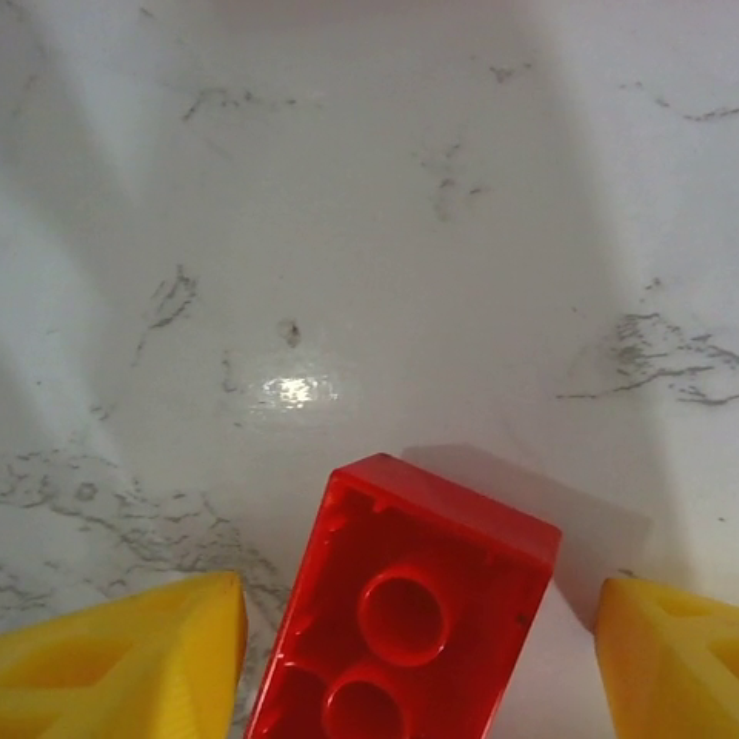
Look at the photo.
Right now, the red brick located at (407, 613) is 0.5 inches from the gripper tips.
